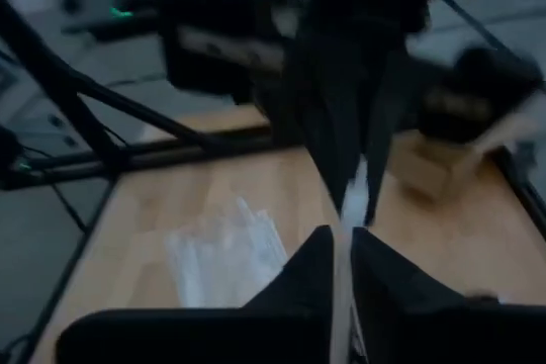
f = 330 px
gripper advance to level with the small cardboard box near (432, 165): 35.0 centimetres
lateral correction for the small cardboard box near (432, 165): right by 16.7 centimetres
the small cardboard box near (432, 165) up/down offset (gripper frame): down by 8.4 centimetres
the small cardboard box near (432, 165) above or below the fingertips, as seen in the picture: above
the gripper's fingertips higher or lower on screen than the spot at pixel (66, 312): higher
